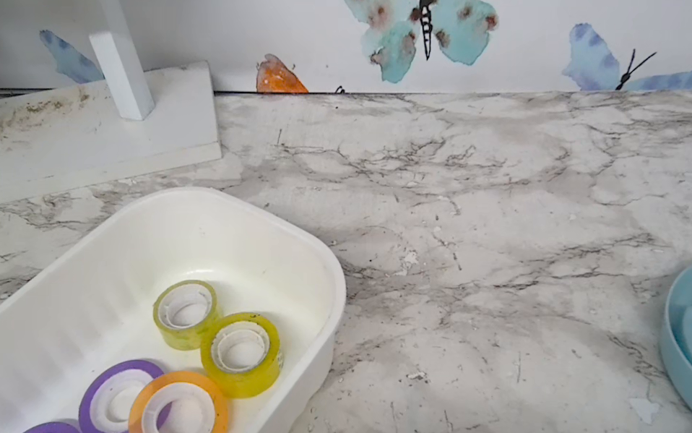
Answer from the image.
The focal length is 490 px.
I need to know if the surface at (475, 429) is closer than 60 cm to the camera.
Yes.
Which is the far one, the surface at (182, 51) or the surface at (40, 416)? Reply in plain English.
It's the surface at (182, 51).
How far off is the surface at (71, 152) from whoever took this picture, in centimetres? Reply in plain English.
The depth is 43 cm.
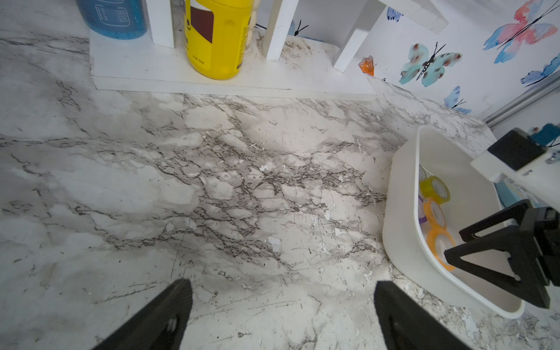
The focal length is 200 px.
I need to know if the surface at (196, 27) is closer than 10 cm to the camera.
No.
Which is the far one, the surface at (123, 176) or the surface at (395, 252)? Reply in plain English.
It's the surface at (395, 252).
How far off is the surface at (429, 281) from whoever took this picture, in centimetres? Reply in plain English.
The depth is 22 cm.
